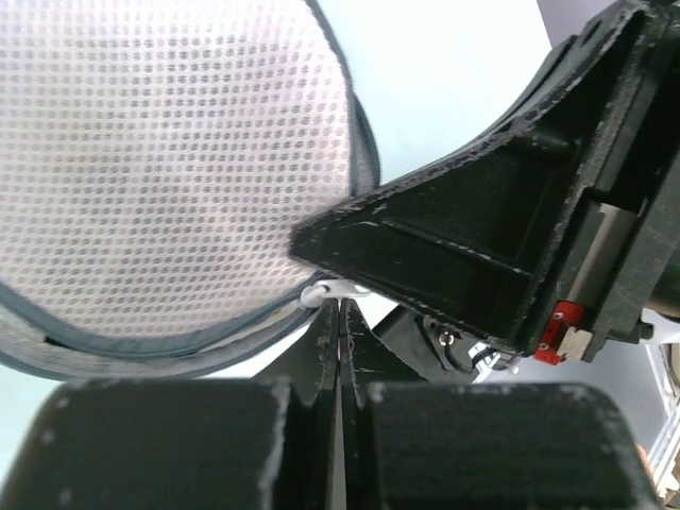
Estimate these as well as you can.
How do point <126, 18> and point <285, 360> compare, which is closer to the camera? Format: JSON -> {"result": "point <285, 360>"}
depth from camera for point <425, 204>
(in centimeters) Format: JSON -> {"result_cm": 13}
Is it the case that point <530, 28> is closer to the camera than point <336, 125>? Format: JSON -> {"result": false}
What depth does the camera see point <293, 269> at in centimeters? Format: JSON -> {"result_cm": 15}
